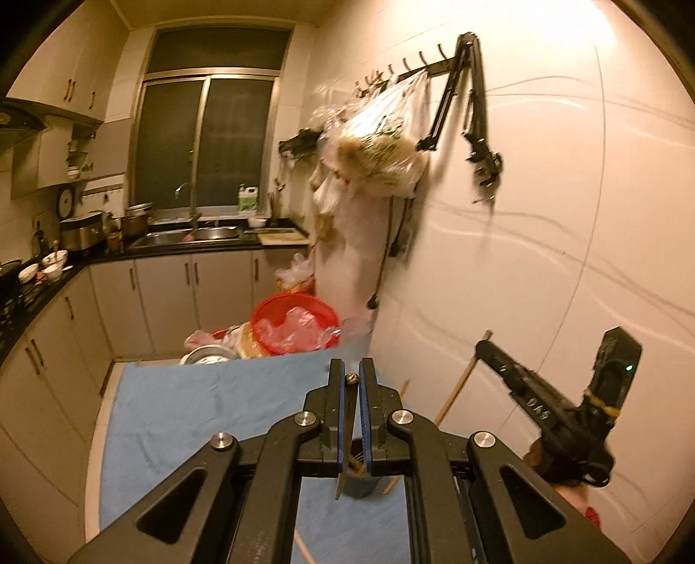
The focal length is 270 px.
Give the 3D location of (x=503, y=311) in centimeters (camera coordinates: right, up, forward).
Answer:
(31.4, -2.6, 47.1)

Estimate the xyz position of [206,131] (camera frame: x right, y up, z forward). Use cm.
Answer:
(-105.4, 125.5, 151.4)

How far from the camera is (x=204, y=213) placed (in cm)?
175.8

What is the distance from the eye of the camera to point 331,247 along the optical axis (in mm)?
1254

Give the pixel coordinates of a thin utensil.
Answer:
(349, 427)

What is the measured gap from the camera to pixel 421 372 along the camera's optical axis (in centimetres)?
72.2

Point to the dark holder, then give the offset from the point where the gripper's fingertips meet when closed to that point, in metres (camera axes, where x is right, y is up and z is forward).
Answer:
[363,486], offset (0.027, -0.272, 0.225)

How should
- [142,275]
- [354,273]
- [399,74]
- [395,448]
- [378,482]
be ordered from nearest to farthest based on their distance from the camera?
[395,448] < [378,482] < [399,74] < [354,273] < [142,275]

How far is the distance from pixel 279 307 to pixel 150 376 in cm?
61.6

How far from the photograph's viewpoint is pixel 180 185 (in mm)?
1601

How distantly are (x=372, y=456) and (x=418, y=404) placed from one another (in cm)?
75.0

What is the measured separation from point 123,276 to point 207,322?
2.085 feet

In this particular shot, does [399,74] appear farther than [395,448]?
Yes

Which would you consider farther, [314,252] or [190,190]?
[190,190]

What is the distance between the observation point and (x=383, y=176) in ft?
1.953

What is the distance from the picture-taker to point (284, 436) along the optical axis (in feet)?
0.223

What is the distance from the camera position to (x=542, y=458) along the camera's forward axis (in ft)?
0.493

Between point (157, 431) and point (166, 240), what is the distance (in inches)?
54.01

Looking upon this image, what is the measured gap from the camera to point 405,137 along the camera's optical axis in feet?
1.766
